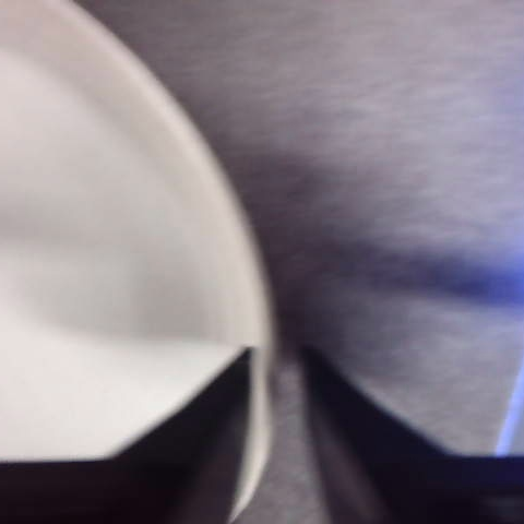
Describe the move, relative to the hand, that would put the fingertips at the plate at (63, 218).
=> 6.5 centimeters left / 3.1 centimeters up / 4.0 centimeters forward
